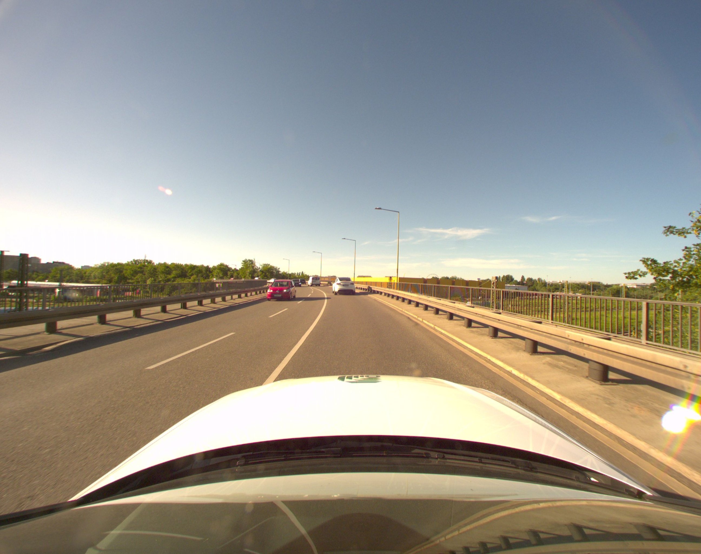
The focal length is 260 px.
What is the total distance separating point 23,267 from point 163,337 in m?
28.9

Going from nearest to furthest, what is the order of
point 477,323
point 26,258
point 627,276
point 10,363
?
point 10,363 < point 477,323 < point 627,276 < point 26,258

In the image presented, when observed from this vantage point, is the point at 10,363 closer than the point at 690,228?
Yes

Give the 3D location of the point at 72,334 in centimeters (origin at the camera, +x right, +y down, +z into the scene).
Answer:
(-748, 153, 693)

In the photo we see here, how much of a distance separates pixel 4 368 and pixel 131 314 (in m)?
5.87

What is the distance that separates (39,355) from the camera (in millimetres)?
5387

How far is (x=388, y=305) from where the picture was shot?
13929mm

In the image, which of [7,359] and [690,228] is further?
[690,228]

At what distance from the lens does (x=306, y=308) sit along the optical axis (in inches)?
499

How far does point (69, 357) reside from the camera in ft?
16.8

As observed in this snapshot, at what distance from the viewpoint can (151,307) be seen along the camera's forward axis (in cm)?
1187

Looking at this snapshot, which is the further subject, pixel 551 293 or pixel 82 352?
pixel 551 293

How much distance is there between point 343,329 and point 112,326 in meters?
7.02

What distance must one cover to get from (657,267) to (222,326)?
14147mm

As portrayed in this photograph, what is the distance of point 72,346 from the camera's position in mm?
6049

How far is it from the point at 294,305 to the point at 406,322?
7389 mm

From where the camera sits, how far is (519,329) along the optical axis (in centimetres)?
486

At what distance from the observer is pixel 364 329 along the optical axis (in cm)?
751

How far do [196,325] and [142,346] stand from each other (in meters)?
2.55

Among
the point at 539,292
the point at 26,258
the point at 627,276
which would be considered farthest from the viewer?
the point at 26,258

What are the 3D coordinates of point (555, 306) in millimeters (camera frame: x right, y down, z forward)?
(5926, 908, 7756)

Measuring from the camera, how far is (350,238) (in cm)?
4821

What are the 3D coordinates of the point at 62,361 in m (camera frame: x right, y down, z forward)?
(-5.46, 1.58, 4.90)
